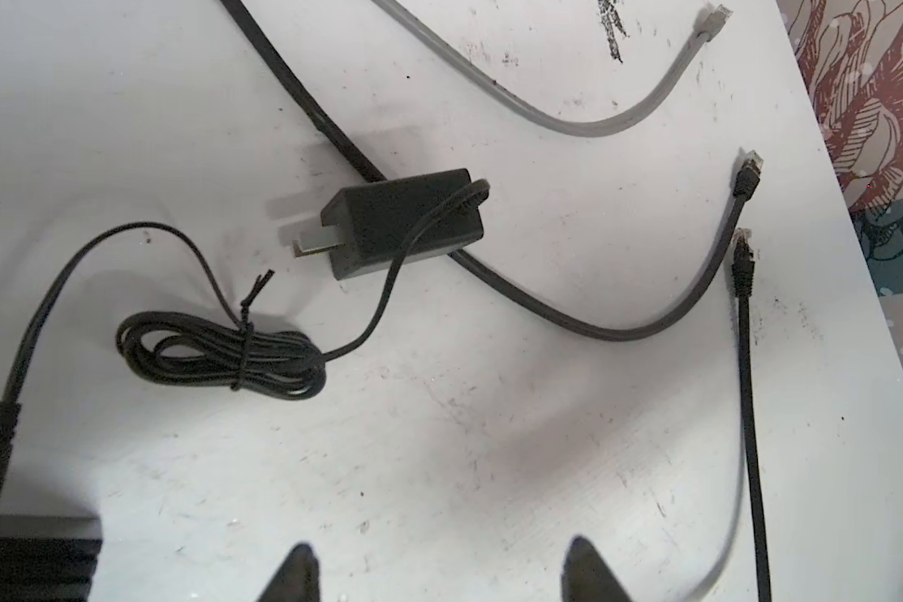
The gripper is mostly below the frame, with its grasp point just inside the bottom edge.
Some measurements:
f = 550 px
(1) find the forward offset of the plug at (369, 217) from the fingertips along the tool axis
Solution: approximately 0.106 meters
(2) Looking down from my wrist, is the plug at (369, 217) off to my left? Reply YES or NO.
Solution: YES
